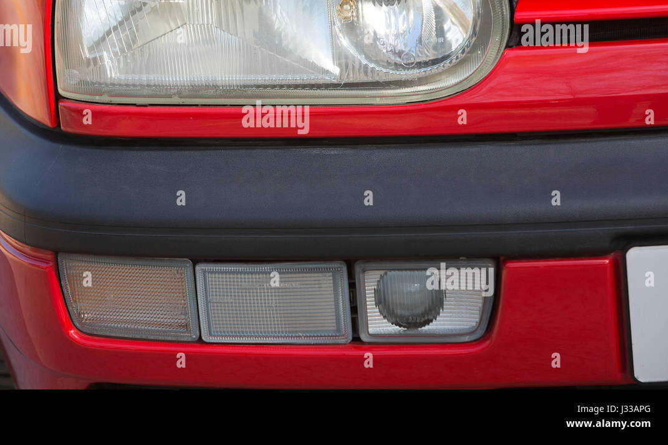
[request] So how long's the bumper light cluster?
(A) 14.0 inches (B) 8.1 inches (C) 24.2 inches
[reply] (A) 14.0 inches
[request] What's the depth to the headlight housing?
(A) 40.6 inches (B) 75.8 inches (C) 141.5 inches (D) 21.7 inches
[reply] (A) 40.6 inches
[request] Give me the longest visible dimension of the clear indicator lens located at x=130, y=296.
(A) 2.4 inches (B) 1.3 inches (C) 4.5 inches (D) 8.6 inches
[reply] (C) 4.5 inches
